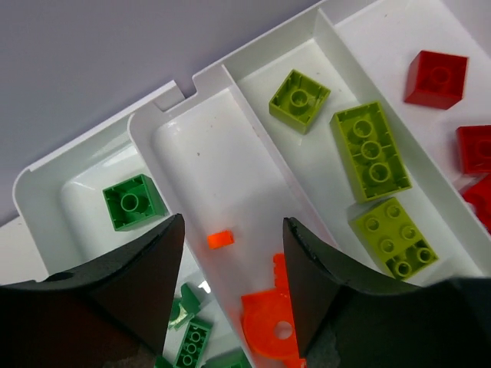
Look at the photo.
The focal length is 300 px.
Which direction would be a mistaken instruction for sliding from the dark green plastic brick at (133, 201) over to the orange plastic brick at (220, 239) in this image, right or left? Return JSON.

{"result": "left"}

Scanning the picture right to left like Arabic text, which would you reach first, the dark green plastic brick at (133, 201) or the orange plastic brick at (220, 239)? Return JSON.

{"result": "the orange plastic brick"}

